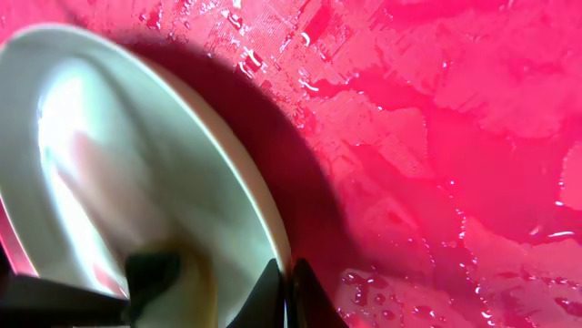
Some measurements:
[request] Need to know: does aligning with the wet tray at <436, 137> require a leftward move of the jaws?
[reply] No
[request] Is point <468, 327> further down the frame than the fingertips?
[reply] Yes.
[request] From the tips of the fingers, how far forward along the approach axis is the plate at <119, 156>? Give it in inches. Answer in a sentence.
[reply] The along-axis distance from the fingertips to the plate at <119, 156> works out to 1.7 in.
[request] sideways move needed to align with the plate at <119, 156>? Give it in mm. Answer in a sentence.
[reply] To line the gripper up with the plate at <119, 156>, it needs to move 73 mm left.
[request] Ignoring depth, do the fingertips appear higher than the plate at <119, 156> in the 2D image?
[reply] No.
